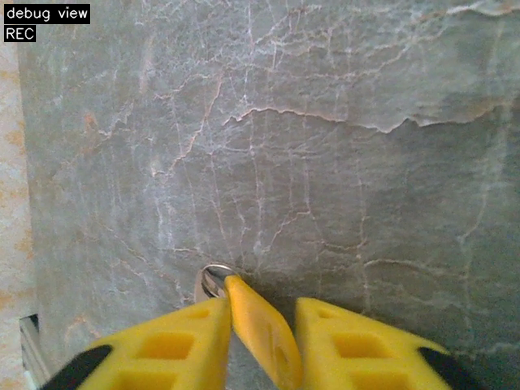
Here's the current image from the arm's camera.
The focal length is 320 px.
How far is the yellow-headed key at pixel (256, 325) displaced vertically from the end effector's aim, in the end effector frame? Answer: down 0.4cm
